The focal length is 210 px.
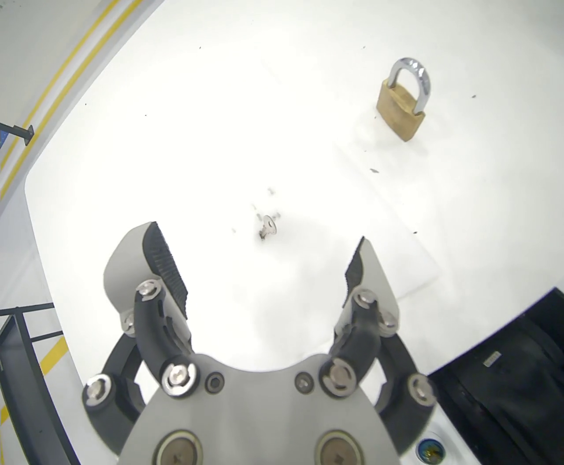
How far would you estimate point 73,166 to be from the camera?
33.0cm

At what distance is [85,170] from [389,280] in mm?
440

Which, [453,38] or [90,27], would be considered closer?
[453,38]

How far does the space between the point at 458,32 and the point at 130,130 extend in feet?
1.323

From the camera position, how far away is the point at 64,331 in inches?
12.12

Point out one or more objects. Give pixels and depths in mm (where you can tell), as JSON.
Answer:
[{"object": "thin clear sheet", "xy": [396, 247]}, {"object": "small silver key", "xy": [267, 227], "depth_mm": 215}, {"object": "brass padlock", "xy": [401, 110], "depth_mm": 161}]

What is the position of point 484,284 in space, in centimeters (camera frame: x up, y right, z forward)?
(-4.0, 17.5, 15.8)

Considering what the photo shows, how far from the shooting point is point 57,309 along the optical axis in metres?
0.319

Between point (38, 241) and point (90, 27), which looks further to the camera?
point (90, 27)

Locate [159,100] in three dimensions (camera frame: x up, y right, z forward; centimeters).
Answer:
(18.7, -14.9, 28.2)

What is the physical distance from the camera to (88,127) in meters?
0.328

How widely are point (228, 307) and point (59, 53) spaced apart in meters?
2.270

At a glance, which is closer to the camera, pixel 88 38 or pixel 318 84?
pixel 318 84

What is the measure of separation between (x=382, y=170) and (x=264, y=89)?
0.515 ft

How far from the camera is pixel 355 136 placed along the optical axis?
199 millimetres

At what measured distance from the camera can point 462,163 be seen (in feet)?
0.558

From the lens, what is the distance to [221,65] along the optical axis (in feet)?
0.833

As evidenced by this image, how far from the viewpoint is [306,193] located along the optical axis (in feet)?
0.681
